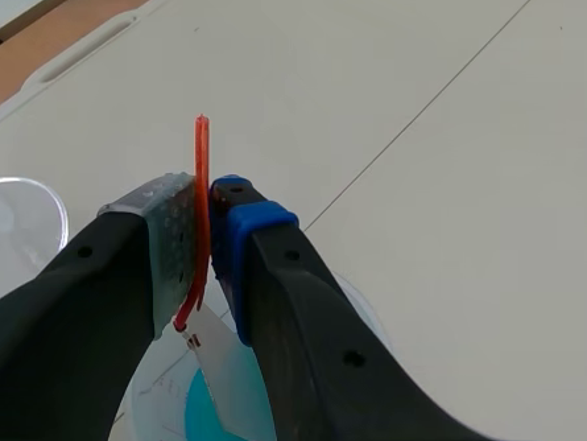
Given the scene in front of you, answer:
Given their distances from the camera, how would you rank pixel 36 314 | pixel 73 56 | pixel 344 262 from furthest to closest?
pixel 73 56 → pixel 344 262 → pixel 36 314

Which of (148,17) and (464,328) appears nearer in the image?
(464,328)

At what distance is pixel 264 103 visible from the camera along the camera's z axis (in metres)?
0.37

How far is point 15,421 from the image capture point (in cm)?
6.4

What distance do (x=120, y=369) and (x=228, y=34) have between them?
14.48 inches

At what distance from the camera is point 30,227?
333 millimetres

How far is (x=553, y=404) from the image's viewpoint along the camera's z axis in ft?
0.83

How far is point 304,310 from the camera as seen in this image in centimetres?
7.6

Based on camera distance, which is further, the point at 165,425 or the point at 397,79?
the point at 397,79

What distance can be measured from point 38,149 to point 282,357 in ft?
1.15

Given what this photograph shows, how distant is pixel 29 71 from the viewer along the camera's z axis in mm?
758

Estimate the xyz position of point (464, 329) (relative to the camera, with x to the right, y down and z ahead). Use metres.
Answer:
(0.087, 0.055, 0.274)

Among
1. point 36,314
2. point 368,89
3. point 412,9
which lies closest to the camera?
point 36,314

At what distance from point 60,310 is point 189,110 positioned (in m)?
0.32

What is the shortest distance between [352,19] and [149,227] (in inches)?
14.01

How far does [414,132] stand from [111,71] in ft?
0.80

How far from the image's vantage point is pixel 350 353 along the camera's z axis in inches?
2.72

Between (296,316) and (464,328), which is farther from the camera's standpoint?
(464,328)

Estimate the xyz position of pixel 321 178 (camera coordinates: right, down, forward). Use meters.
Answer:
(0.017, -0.027, 0.331)

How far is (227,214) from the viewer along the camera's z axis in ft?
0.36

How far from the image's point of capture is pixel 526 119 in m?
0.34

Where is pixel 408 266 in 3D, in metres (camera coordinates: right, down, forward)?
(0.063, 0.025, 0.295)

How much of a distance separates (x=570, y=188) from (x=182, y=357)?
241 millimetres
